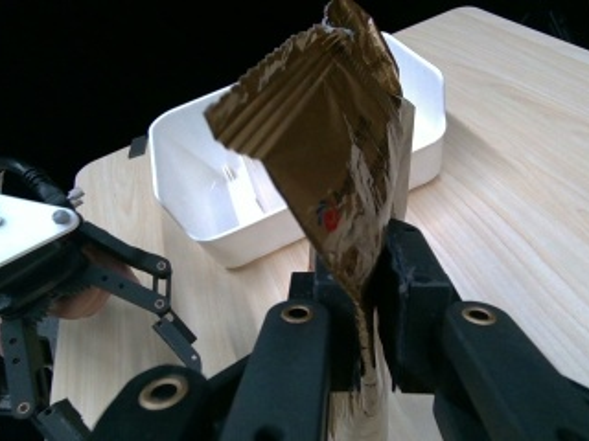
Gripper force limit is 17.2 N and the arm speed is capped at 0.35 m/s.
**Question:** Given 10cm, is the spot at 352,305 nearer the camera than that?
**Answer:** Yes.

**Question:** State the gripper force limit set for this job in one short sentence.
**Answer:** The gripper force limit is 17.2 N.

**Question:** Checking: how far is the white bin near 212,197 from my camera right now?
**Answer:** About 41.1cm.

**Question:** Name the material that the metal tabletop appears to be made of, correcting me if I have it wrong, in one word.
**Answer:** Wood

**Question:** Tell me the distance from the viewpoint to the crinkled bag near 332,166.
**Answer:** About 6.8cm.

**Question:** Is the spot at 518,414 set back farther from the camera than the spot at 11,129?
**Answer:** No.

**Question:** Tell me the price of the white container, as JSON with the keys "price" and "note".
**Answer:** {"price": null, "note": "The price can't be told from the photo."}

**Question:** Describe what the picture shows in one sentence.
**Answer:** A black gripper holds a shiny gold-brown wrapper above a light wood-look table, with a white container behind it and another robotic gripper at the left.

